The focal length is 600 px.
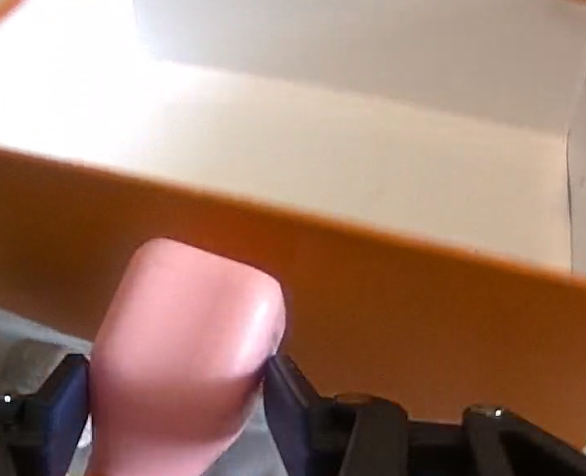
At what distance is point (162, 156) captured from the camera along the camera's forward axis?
364 millimetres

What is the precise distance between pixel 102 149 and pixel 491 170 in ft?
0.797

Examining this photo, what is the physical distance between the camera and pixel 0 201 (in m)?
0.217

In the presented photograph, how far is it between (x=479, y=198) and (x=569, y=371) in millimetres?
178

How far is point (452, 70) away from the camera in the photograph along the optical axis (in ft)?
1.225

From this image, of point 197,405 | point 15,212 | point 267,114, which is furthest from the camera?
point 267,114

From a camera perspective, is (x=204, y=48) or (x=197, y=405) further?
(x=204, y=48)

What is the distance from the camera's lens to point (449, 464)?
88mm

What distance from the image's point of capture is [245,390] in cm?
13.7

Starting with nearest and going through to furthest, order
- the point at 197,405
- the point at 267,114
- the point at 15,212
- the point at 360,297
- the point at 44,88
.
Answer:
the point at 197,405, the point at 360,297, the point at 15,212, the point at 44,88, the point at 267,114

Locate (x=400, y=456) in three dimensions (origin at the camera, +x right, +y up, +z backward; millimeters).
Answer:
(16, -30, -81)

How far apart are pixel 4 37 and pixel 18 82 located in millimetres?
30

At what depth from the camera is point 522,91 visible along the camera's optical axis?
14.56 inches

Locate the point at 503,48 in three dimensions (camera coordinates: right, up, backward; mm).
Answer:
(133, 114, -350)

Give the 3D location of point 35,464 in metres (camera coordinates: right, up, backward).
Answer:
(-0.041, -0.038, -0.089)

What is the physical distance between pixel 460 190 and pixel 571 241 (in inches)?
2.96

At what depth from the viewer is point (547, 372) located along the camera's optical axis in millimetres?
191

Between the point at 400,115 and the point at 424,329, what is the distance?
0.231 m

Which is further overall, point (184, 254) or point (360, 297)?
point (360, 297)

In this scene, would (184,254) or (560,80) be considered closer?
(184,254)

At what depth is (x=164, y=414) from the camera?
13.1cm

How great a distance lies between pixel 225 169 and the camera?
0.358 metres
